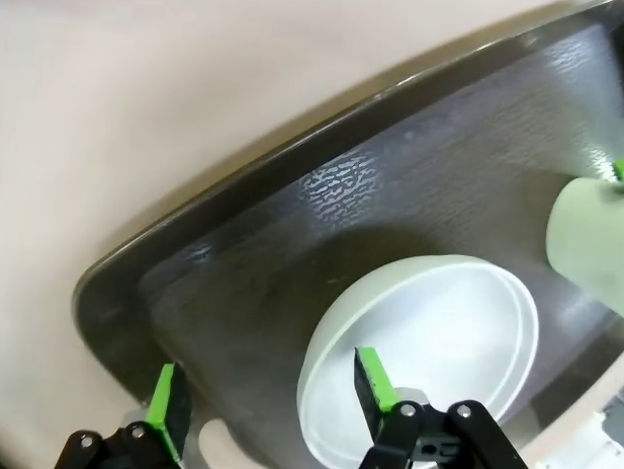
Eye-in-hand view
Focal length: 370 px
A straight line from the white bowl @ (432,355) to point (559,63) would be 19 cm long.
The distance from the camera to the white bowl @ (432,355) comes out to 19 cm.
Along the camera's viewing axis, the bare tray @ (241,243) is 16 cm out.
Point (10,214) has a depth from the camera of 13 cm.
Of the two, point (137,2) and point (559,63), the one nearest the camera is point (137,2).
